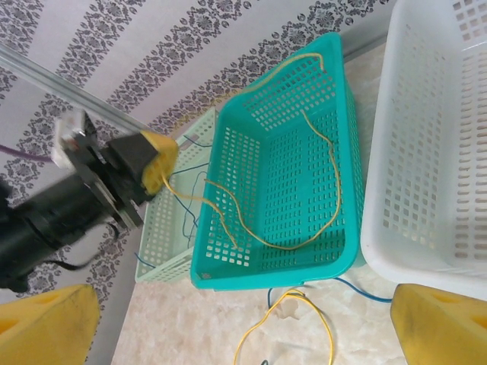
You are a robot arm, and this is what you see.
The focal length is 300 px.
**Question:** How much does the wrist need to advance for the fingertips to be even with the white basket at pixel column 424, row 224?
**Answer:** Measured along the approach axis, the fingertips are short of the white basket at pixel column 424, row 224 by 186 mm.

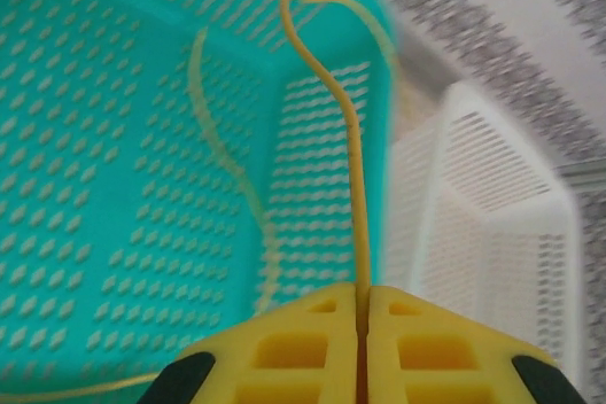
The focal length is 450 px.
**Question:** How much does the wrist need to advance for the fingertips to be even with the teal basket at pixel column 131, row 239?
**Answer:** Measured along the approach axis, the fingertips are short of the teal basket at pixel column 131, row 239 by 152 mm.

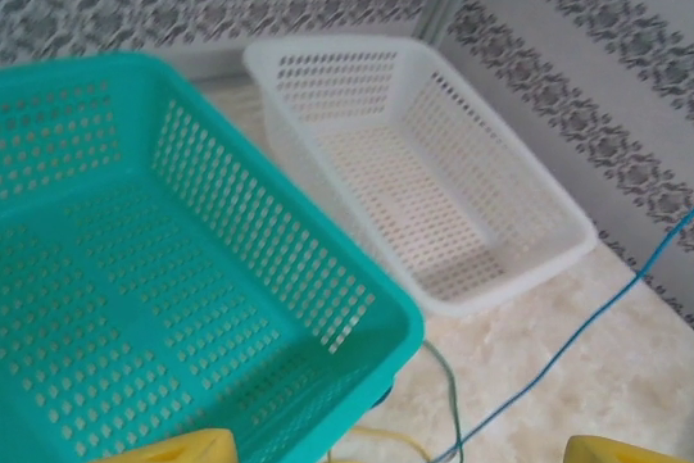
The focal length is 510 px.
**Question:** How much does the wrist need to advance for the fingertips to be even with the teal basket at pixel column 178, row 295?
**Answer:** Measured along the approach axis, the fingertips are short of the teal basket at pixel column 178, row 295 by 303 mm.

